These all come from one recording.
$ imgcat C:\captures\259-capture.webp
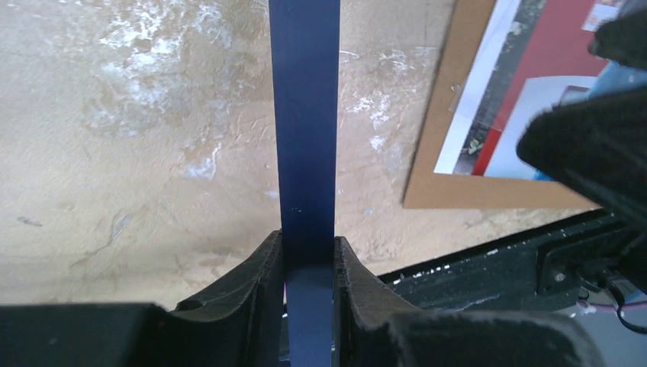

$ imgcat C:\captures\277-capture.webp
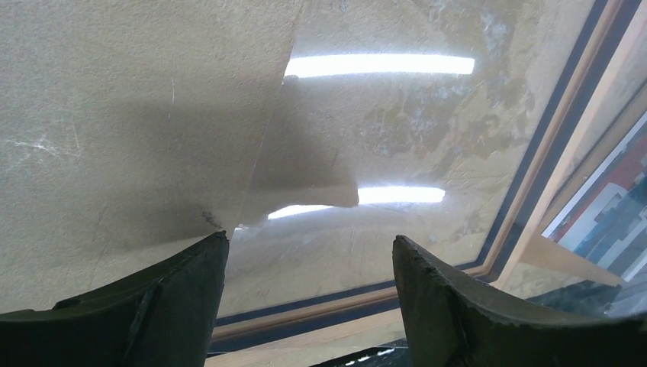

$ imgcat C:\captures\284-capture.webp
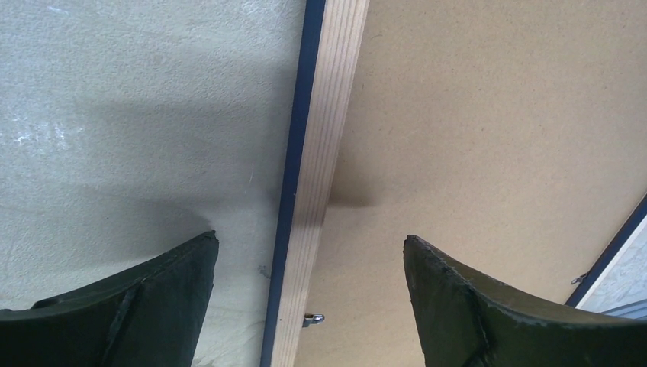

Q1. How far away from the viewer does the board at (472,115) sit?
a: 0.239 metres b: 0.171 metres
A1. b

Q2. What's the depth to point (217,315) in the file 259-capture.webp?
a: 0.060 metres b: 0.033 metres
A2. a

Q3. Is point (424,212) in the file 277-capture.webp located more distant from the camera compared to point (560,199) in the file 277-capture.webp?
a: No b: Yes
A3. a

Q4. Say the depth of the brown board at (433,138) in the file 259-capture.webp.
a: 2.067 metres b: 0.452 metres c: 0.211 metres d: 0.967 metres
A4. c

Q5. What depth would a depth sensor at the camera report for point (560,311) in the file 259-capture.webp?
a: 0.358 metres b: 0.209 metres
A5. a

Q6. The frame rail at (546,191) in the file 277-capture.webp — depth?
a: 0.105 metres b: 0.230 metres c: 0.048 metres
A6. b

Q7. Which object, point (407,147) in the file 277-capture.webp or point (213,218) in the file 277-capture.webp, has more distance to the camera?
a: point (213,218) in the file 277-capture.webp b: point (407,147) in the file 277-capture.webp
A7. b

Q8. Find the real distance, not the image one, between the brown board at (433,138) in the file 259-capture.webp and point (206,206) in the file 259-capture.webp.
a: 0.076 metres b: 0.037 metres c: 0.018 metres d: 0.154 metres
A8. d

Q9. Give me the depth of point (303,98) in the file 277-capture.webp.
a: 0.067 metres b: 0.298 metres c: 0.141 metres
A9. c

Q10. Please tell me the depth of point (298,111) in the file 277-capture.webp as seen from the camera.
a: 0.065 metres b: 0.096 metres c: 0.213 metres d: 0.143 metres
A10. d

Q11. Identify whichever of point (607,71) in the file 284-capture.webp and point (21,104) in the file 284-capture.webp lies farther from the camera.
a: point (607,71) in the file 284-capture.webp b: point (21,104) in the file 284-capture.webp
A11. a

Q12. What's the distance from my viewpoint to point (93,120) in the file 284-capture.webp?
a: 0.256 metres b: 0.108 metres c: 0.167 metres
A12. b

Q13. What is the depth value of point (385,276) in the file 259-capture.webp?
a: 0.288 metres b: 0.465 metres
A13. a

